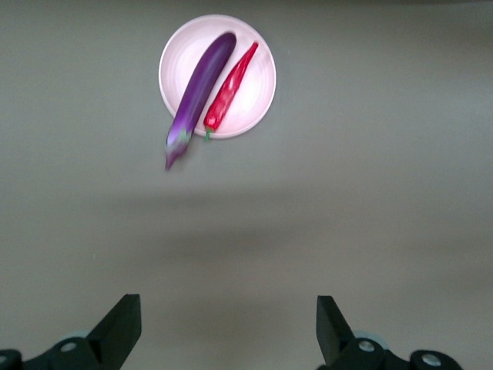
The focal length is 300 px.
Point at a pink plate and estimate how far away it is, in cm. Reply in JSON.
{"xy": [189, 42], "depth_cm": 49.8}
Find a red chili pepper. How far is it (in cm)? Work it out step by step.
Location: (218, 109)
Opposite edges: (206, 132), (250, 46)
Span in the image = sqrt((250 - 206)^2 + (132 - 46)^2) = 97 px
Actual span: about 16.2 cm
Distance from the camera = focal length * actual span / span in the image = 300 * 16.2 / 97 = 50.1 cm
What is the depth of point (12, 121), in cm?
49.4
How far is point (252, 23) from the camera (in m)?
0.515
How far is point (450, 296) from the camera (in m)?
0.640
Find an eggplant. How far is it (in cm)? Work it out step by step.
Location: (211, 65)
Opposite edges: (165, 162), (226, 32)
Span in the image = sqrt((226 - 165)^2 + (162 - 32)^2) = 144 px
Actual span: about 23.2 cm
Distance from the camera = focal length * actual span / span in the image = 300 * 23.2 / 144 = 48.3 cm
